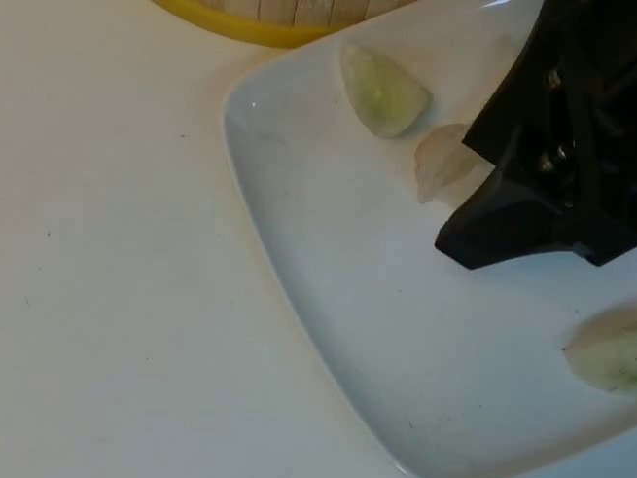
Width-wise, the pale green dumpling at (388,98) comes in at 1.2 in.
